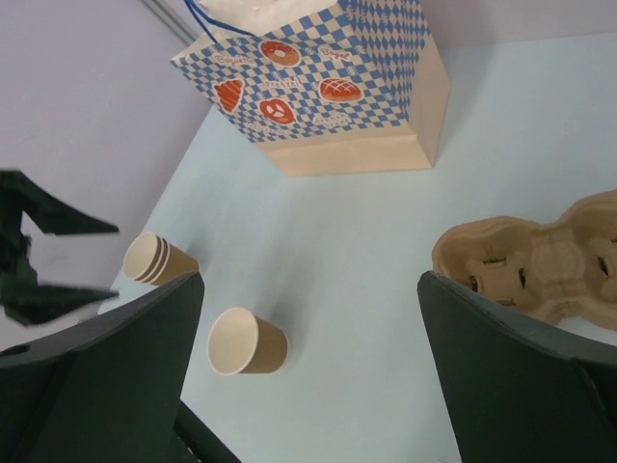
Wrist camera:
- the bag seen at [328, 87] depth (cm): 44
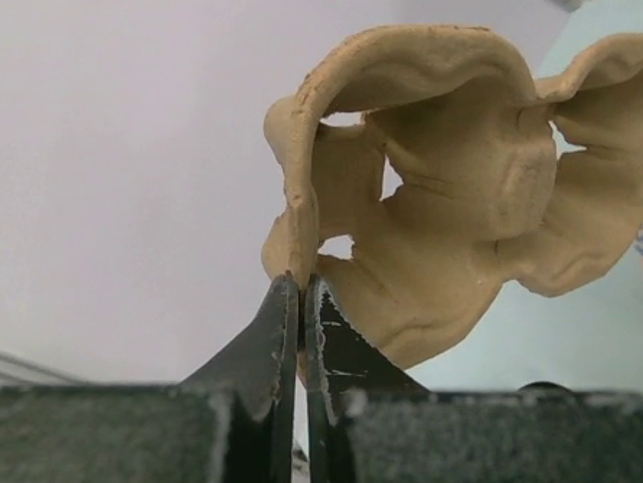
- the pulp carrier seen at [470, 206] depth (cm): 19
